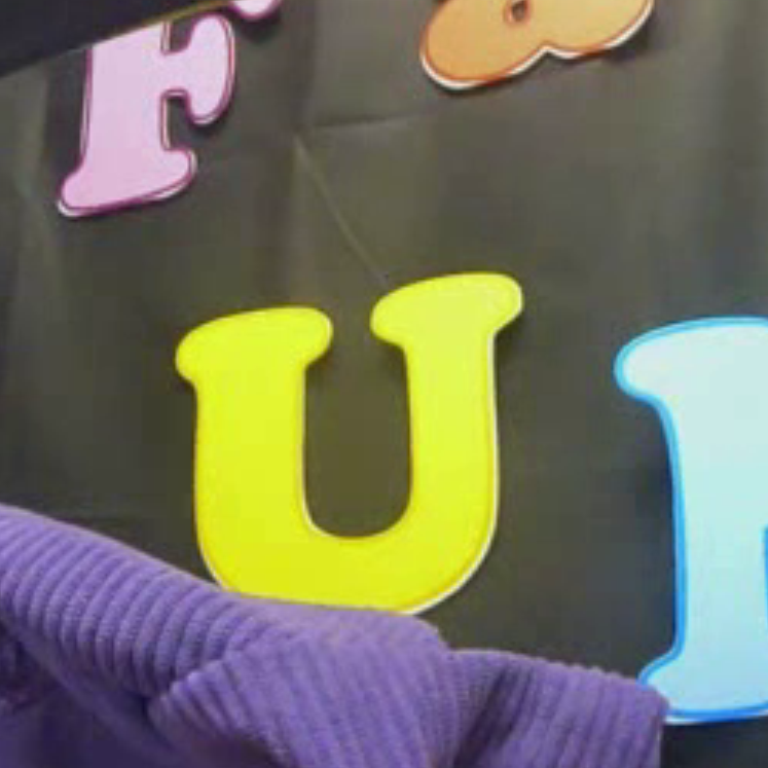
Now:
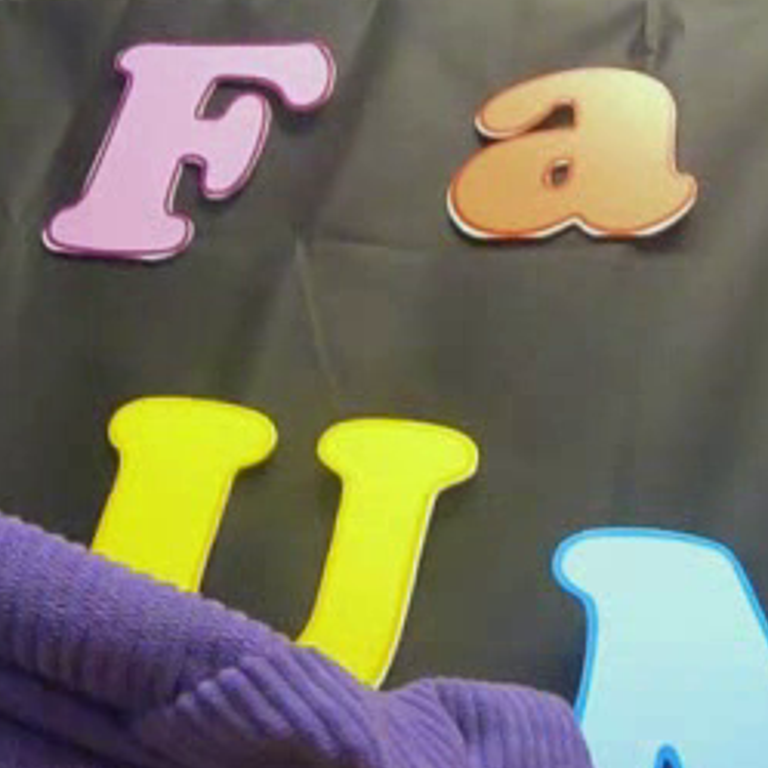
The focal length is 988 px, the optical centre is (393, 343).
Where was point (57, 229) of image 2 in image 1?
[69, 196]
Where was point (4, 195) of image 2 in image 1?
[10, 180]
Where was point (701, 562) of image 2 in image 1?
[754, 340]
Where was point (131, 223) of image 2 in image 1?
[135, 169]
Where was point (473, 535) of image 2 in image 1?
[536, 367]
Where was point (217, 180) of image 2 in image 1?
[202, 106]
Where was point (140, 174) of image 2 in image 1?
[129, 121]
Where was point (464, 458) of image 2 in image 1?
[507, 297]
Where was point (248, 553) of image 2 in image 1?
[338, 439]
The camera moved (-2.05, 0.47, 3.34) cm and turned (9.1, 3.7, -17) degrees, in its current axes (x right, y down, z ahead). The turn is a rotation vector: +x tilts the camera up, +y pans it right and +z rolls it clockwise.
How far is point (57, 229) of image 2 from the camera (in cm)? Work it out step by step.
Match in image 1: (69, 196)
Lens distortion: too large to triangulate
Depth by eye: about 98.1 cm
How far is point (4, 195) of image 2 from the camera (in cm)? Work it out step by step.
Match in image 1: (10, 180)
Lens distortion: too large to triangulate
Depth by eye: about 101.5 cm
